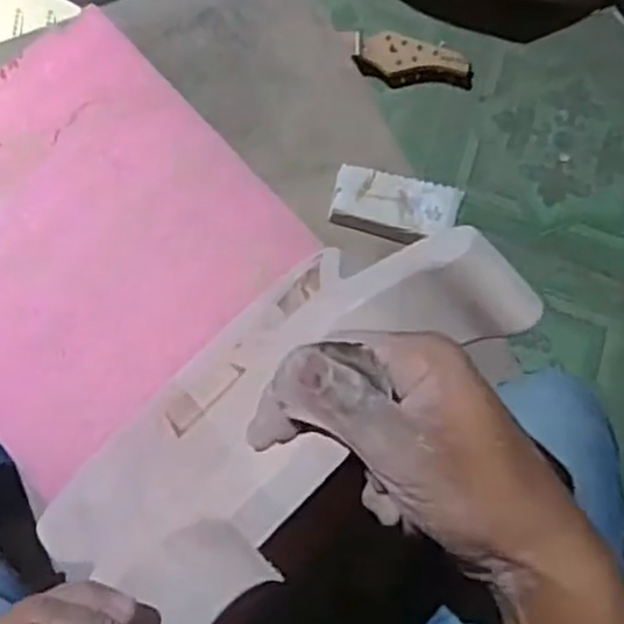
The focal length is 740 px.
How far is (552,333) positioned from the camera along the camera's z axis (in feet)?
3.828

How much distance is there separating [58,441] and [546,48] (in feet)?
3.478

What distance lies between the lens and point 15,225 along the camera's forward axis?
2.162 ft

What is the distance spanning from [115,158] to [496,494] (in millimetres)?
514

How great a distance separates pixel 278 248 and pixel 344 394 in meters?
0.414

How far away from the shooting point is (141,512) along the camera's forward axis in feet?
1.410

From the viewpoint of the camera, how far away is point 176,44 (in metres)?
0.722

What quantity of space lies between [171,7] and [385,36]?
1.725 ft

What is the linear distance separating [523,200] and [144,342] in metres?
0.739

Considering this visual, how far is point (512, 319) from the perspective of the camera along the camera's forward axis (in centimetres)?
31.6

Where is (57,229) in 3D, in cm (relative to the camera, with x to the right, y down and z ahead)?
(-24.1, -7.8, 66.4)

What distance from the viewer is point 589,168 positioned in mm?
1214

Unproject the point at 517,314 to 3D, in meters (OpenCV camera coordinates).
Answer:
(0.080, -0.001, 0.314)

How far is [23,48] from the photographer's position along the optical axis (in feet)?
2.252

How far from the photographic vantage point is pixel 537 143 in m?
1.225

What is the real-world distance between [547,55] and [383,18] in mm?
289

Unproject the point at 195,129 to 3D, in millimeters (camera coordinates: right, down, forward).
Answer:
(-115, -178, 695)

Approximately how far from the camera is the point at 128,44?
0.697 m
